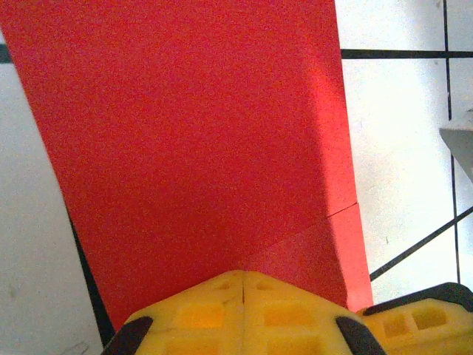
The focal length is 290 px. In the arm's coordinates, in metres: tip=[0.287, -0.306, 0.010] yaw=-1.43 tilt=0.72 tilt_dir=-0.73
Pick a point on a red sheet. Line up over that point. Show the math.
Red sheet: at (191, 117)
Where the gripper would land: (236, 284)
Error right in the picture ≈ -0.017 m
Error up in the picture ≈ 0.052 m
Picture right, in the arm's axes = (cos(yaw), sin(yaw)) = (cos(-1.43), sin(-1.43)) = (0.140, -0.990)
Picture up, in the arm's axes = (-sin(yaw), cos(yaw)) = (0.990, 0.140)
Move = error right × picture right + error up × picture up = -0.017 × (0.140, -0.990) + 0.052 × (0.990, 0.140) = (0.049, 0.024) m
Goal = tip + move = (0.287, -0.306) + (0.049, 0.024) = (0.336, -0.282) m
Length of the move = √(0.049² + 0.024²) = 0.055 m
Lined up to begin with (within 0.02 m)? 0.055 ≥ 0.02, so no
